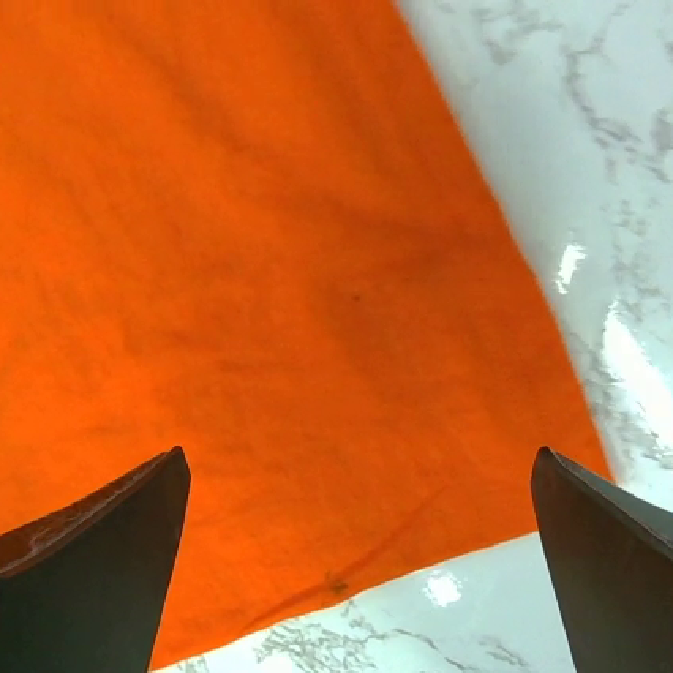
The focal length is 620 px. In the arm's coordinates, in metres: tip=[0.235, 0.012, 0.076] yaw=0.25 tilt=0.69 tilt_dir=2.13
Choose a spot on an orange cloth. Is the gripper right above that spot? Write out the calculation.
Orange cloth: at (204, 228)
Where the gripper would land: (405, 400)
Error right in the picture ≈ -0.070 m
Error up in the picture ≈ 0.059 m
Picture right, in the arm's axes = (cos(yaw), sin(yaw)) = (cos(0.25), sin(0.25)) = (0.969, 0.247)
Picture up, in the arm's axes = (-sin(yaw), cos(yaw)) = (-0.247, 0.969)
Move = error right · picture right + error up · picture up = -0.070 · (0.969, 0.247) + 0.059 · (-0.247, 0.969) = (-0.082, 0.040) m
New position = tip + move = (0.235, 0.012) + (-0.082, 0.040) = (0.153, 0.052) m
Distance to move = √((-0.082)² + 0.040²) = 0.091 m
Lined up (within 0.02 m)? 0.091 ≥ 0.02, so no
